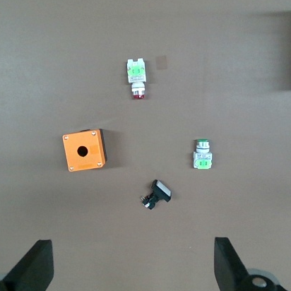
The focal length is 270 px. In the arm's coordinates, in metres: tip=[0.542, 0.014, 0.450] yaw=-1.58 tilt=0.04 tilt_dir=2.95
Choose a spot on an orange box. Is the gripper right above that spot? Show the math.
Orange box: pixel (84, 149)
Spot straight below the gripper: (150, 142)
Gap right in the image ~ -0.134 m
Gap up in the image ~ -0.003 m
Image right, in the arm's axes = (cos(yaw), sin(yaw)) = (cos(-1.58), sin(-1.58)) = (-0.009, -1.000)
Image up, in the arm's axes = (-sin(yaw), cos(yaw)) = (1.000, -0.009)
Move = gap right * image right + gap up * image up = -0.134 * (-0.009, -1.000) + (-0.003) * (1.000, -0.009) = (-0.002, 0.134) m
Goal = tip + move = (0.542, 0.014) + (-0.002, 0.134) = (0.540, 0.148) m
Length of the move = sqrt((-0.002)**2 + 0.134**2) = 0.134 m
Lined up (within 0.02 m)? 0.134 >= 0.02, so no
